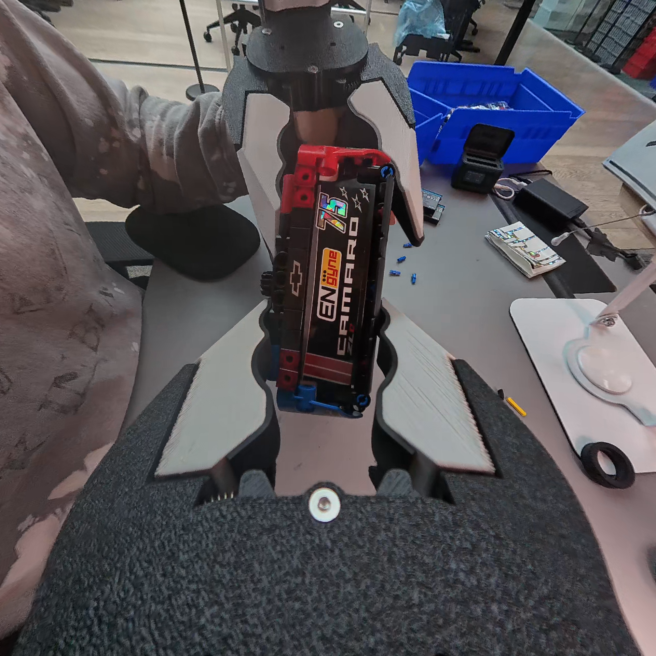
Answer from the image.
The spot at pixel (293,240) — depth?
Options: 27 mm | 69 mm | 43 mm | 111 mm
111 mm
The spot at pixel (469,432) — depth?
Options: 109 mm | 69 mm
69 mm
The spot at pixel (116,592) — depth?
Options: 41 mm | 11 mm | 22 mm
41 mm
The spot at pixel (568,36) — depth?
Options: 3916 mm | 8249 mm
3916 mm
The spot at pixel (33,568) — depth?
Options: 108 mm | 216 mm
216 mm
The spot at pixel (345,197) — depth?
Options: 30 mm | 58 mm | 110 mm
110 mm
